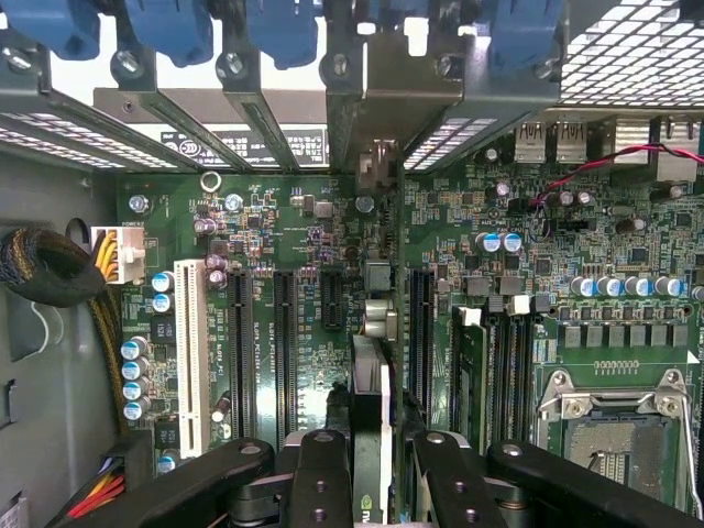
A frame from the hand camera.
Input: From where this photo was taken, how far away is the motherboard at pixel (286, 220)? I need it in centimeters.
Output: 19.4 cm.
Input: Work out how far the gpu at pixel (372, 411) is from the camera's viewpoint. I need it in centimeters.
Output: 12.8 cm.
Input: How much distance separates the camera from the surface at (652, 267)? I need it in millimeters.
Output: 202 mm.
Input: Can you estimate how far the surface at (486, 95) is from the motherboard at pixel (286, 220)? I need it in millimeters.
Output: 122 mm.
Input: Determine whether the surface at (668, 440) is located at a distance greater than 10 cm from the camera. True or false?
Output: True.
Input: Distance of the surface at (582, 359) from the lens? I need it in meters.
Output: 0.204 m.
